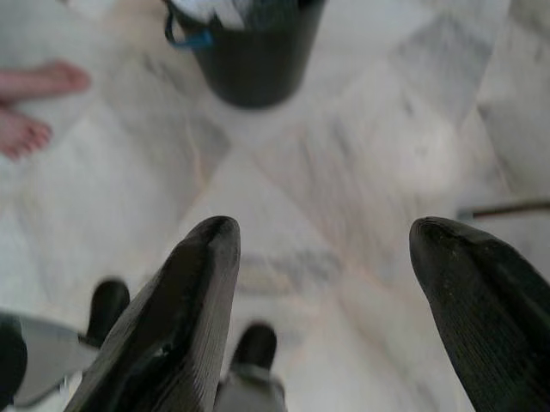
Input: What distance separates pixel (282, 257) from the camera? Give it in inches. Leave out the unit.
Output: 26.4
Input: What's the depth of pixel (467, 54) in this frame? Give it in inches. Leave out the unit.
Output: 32.1
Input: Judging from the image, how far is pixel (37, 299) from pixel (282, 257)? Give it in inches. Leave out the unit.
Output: 18.5
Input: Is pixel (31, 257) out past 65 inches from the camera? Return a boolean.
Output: False
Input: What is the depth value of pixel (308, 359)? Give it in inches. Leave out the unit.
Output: 24.6
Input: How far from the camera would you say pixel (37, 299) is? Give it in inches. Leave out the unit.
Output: 25.8
